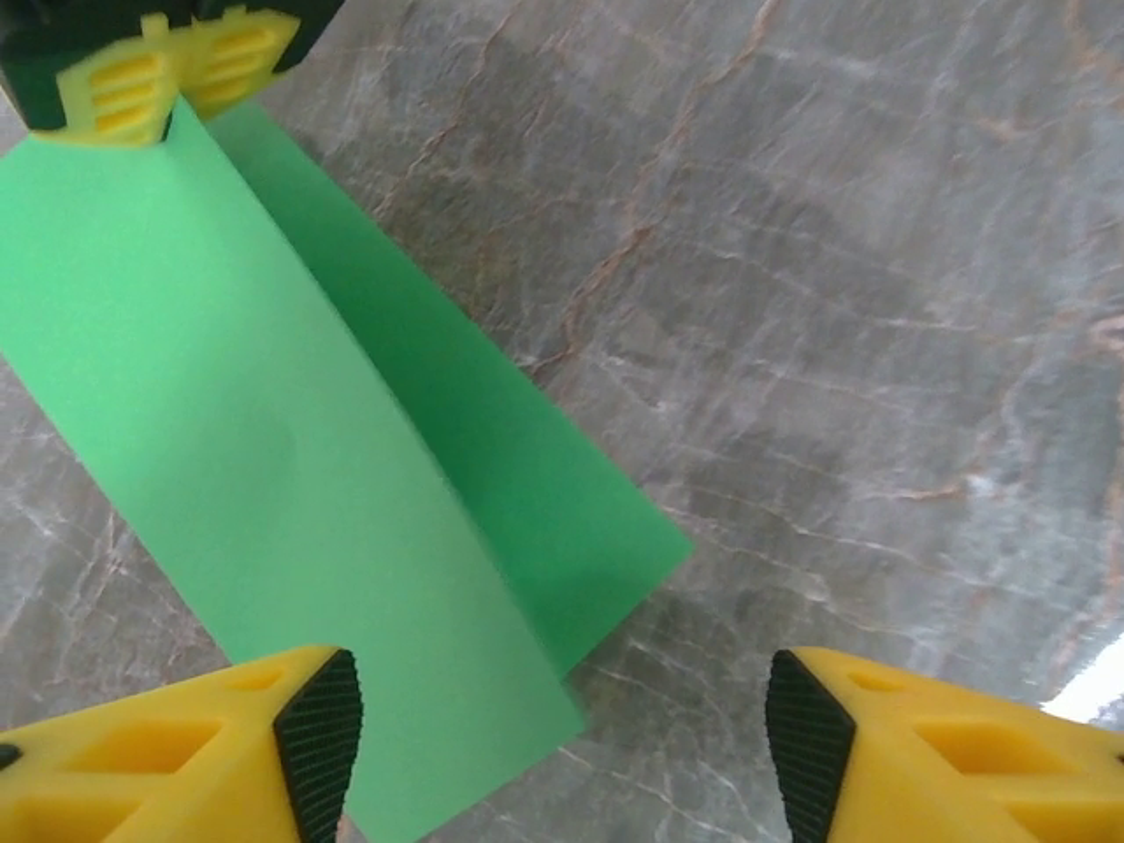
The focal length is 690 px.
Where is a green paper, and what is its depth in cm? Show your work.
Location: (181, 346)
Opposite edges: (32, 141), (499, 783)
Size in pixels = sqrt((499 - 32)**2 + (783 - 141)**2) = 794 px
True size ~ 18.0 cm
Distance from the camera = focal length * true size / size in pixels = 690 * 18.0 / 794 = 15.6 cm
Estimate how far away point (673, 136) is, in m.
0.15
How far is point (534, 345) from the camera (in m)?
0.15
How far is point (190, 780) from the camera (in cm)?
5.8
